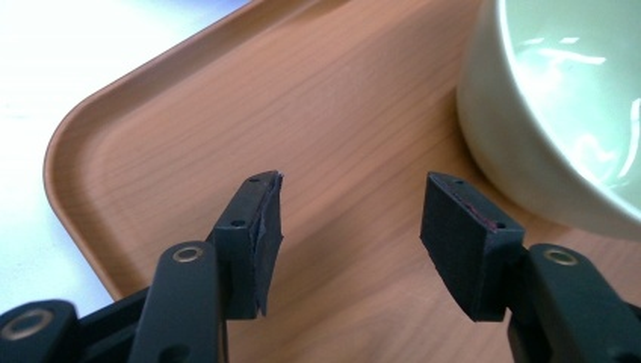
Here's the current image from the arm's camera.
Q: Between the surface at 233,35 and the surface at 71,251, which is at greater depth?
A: The surface at 233,35.
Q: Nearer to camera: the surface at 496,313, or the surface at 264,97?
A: The surface at 496,313.
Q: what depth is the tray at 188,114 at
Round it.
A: 14 centimetres.
